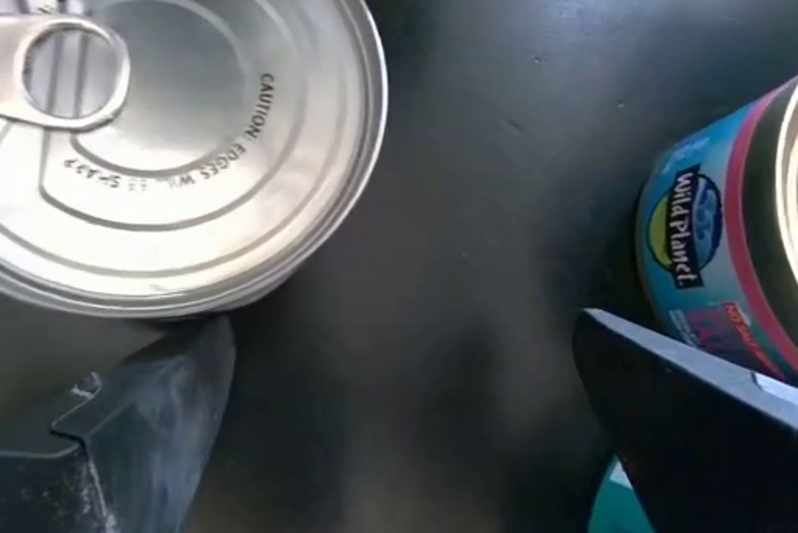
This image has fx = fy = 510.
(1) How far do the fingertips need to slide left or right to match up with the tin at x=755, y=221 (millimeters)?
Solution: Right by 68 mm
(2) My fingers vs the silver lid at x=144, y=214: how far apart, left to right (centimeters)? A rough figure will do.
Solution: Left by 5 cm
